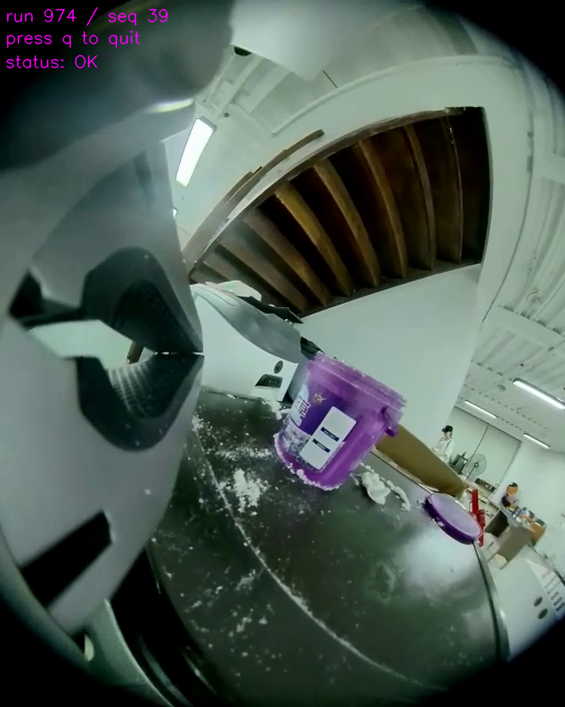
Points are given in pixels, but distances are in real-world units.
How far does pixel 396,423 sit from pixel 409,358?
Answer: 1.291 metres
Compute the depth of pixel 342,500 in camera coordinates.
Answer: 0.181 metres
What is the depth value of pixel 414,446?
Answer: 0.651 metres
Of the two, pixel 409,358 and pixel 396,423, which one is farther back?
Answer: pixel 409,358
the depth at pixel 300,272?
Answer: 1.386 metres
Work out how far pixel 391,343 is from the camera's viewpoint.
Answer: 1.279 metres
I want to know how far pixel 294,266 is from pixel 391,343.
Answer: 1.049 metres
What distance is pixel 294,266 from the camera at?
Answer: 1.320 metres
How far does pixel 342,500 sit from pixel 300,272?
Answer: 1.514 metres
